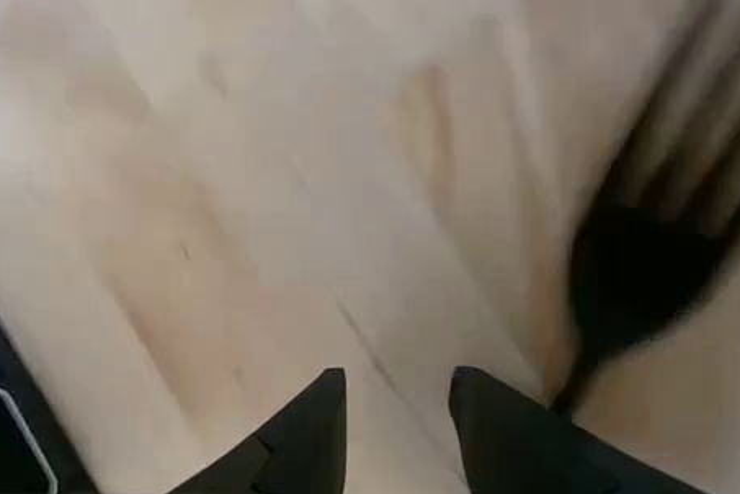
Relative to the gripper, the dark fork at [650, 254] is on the right.
